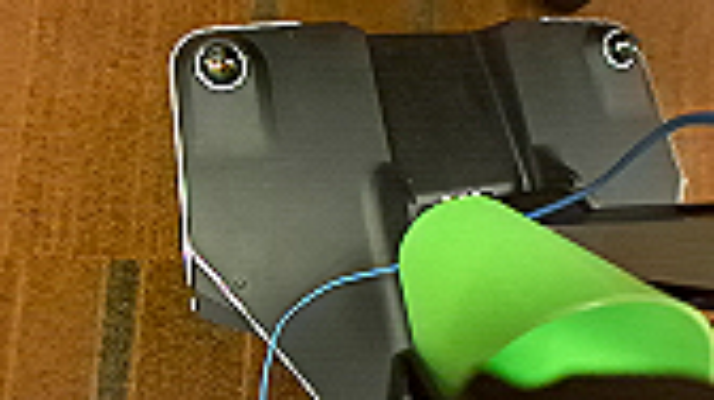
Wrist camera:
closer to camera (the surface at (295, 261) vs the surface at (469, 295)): surface at (469, 295)
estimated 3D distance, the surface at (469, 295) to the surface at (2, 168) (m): 0.758
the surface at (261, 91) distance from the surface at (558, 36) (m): 0.408
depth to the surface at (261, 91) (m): 0.419
